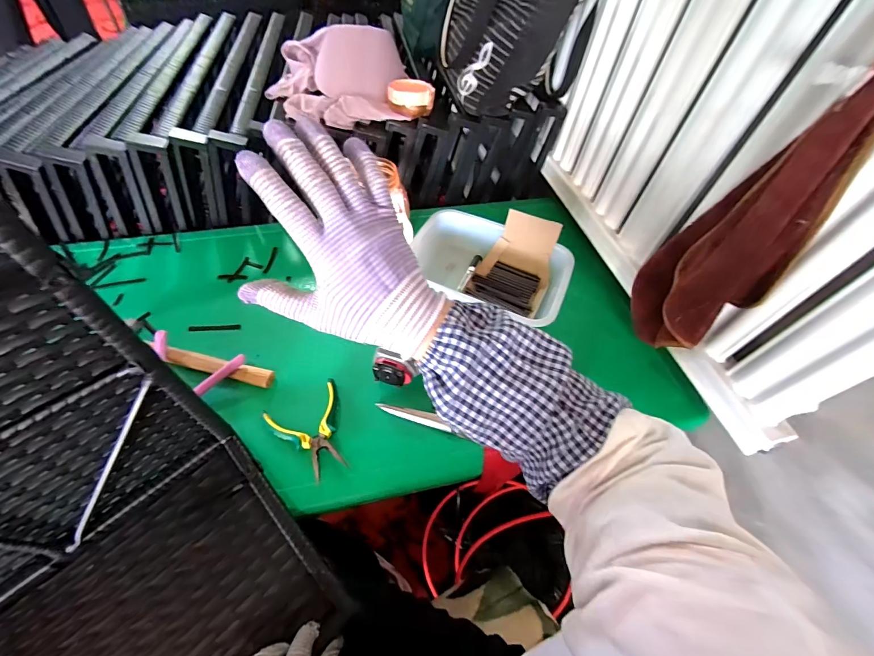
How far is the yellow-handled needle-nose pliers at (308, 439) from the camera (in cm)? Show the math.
Edges: (332, 380), (316, 482)
Physical size across the view ≈ 14.8 cm
Size in pixels = √((332 - 316)² + (482 - 380)²) = 103 px
Focal length ≈ 380 px
Depth = focal length × physical size / size in pixels = 380 × 14.8 / 103 = 54.6 cm
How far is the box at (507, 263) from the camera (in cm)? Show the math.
Edges: (536, 216), (500, 306)
Physical size across the view ≈ 18.1 cm
Size in pixels = √((536 - 500)² + (306 - 216)²) = 97 px
Depth = focal length × physical size / size in pixels = 380 × 18.1 / 97 = 70.9 cm
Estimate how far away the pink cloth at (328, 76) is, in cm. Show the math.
Edges: (281, 76), (406, 76)
Physical size across the view ≈ 24.5 cm
Size in pixels = 406 - 281 = 125 px
Depth = focal length × physical size / size in pixels = 380 × 24.5 / 125 = 74.5 cm
